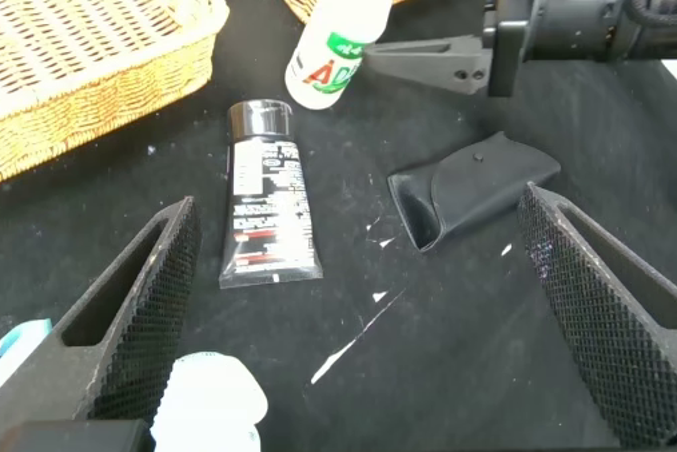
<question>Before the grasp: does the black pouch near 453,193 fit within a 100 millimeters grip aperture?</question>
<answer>Yep</answer>
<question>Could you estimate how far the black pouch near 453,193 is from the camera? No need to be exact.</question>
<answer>37 centimeters</answer>
